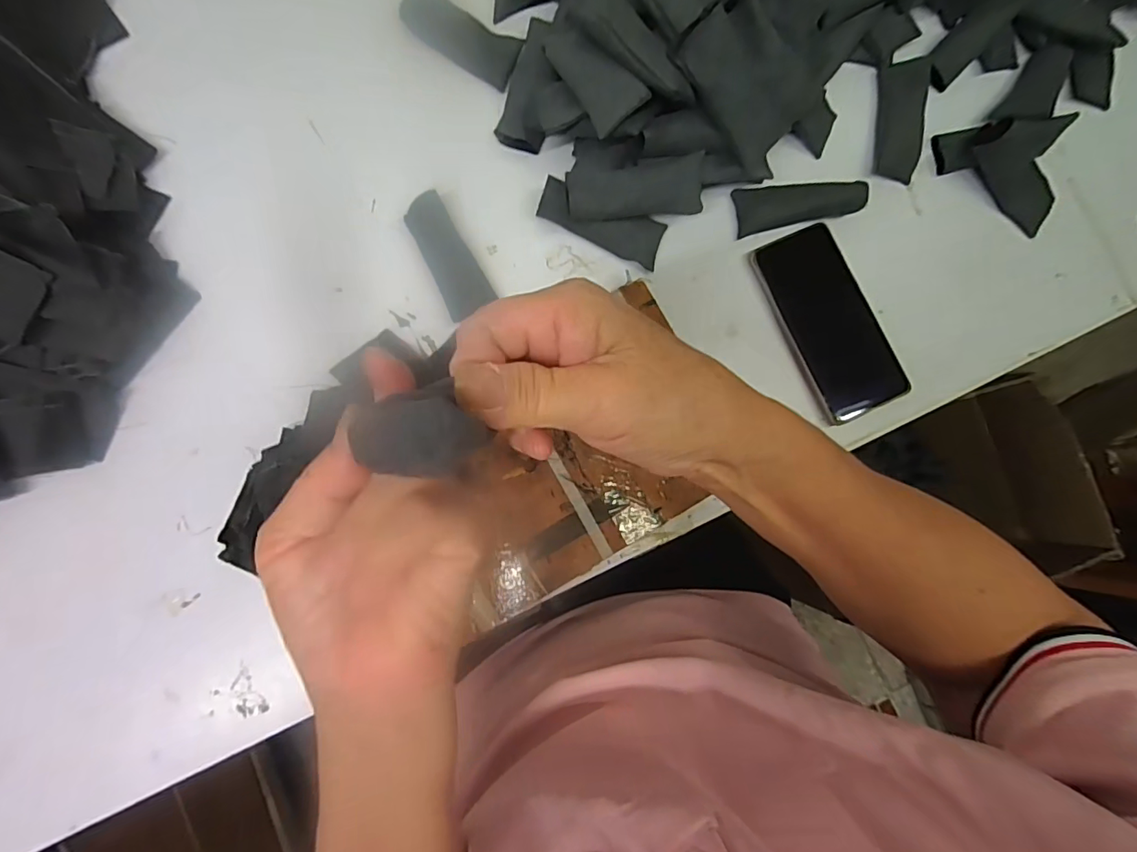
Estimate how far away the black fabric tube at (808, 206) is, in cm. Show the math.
Edges: (735, 214), (869, 194)
Real span across the view ≈ 11.3 cm
Apparent span = √((869 - 735)² + (214 - 194)²) = 135 px
Focal length ≈ 500 px
Distance from the camera = focal length · real span / apparent span = 500 · 11.3 / 135 = 41.9 cm
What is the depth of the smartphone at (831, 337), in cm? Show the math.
Edges: (783, 237), (873, 409)
Real span across the view ≈ 16.2 cm
Apparent span = √((873 - 783)² + (409 - 237)²) = 194 px
Distance from the camera = focal length · real span / apparent span = 500 · 16.2 / 194 = 41.8 cm
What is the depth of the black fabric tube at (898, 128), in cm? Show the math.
Edges: (909, 59), (902, 184)
Real span across the view ≈ 10.9 cm
Apparent span = √((909 - 902)² + (184 - 59)²) = 125 px
Distance from the camera = focal length · real span / apparent span = 500 · 10.9 / 125 = 43.6 cm
